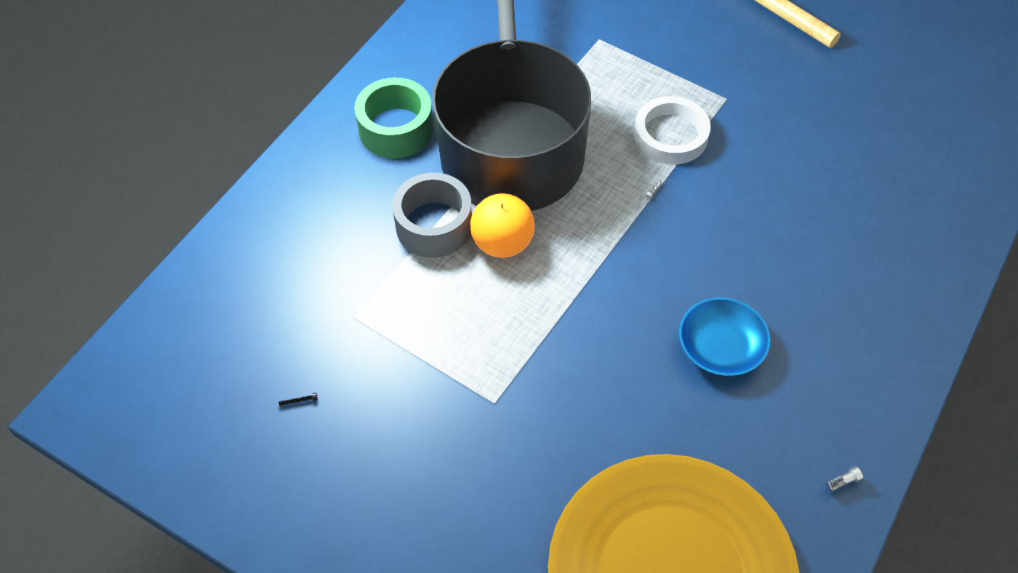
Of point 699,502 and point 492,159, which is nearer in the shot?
point 699,502

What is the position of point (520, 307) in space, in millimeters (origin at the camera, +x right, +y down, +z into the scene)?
(15, 26, 1333)

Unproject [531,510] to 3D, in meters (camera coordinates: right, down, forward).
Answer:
(0.025, 0.245, 1.192)

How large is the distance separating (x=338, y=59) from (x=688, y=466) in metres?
1.514

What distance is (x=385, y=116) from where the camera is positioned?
4.939ft

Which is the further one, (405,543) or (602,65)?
(602,65)

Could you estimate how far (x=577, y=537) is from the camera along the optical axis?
1162mm

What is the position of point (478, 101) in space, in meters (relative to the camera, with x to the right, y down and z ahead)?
(-0.042, -0.254, 1.494)

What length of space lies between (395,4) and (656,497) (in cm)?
163.6

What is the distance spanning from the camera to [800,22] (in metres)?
1.573

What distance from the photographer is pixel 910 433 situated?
1.239 meters

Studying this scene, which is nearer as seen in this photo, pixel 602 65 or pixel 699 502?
pixel 699 502

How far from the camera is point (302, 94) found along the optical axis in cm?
235.5

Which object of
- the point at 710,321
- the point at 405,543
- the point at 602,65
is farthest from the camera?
the point at 602,65

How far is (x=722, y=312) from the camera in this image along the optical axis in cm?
131.7

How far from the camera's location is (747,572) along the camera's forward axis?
1.147 metres

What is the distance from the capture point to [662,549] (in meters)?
1.163

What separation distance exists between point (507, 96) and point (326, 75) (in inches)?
38.86

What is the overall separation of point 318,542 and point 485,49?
661 millimetres

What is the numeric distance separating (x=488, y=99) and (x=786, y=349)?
53.0cm

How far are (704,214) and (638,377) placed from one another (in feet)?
0.852

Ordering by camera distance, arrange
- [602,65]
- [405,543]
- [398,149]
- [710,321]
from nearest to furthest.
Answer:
[405,543] < [710,321] < [398,149] < [602,65]

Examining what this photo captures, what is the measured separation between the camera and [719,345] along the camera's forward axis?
1.299m
